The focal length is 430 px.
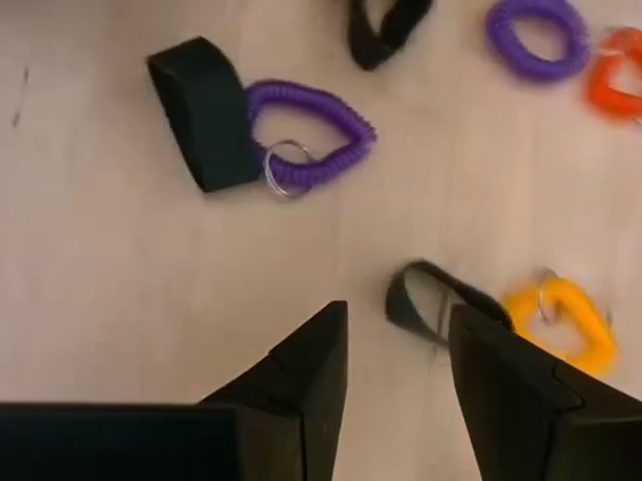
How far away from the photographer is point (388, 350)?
0.165 m

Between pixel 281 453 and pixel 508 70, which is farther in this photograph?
pixel 508 70

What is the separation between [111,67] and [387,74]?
114 mm

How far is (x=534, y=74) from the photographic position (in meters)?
0.194

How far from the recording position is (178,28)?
0.609 ft

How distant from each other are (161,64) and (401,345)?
0.136 meters

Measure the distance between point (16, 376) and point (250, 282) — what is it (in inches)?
3.19

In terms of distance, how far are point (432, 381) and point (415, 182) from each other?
0.081m

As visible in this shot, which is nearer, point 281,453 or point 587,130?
point 281,453

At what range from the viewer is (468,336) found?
0.088m

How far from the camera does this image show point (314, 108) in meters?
0.184

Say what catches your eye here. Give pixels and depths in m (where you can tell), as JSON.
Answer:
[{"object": "black clip", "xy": [425, 297], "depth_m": 0.170}, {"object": "yellow ring", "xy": [566, 321]}]

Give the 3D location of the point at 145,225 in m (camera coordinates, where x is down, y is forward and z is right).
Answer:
(-0.006, 0.169, -0.066)

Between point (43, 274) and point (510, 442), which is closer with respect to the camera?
point (510, 442)

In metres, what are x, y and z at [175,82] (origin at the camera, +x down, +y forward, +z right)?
(-0.056, 0.157, -0.051)

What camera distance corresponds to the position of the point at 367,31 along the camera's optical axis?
186 mm

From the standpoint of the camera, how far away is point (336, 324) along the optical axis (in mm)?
91

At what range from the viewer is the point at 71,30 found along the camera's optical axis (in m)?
0.177
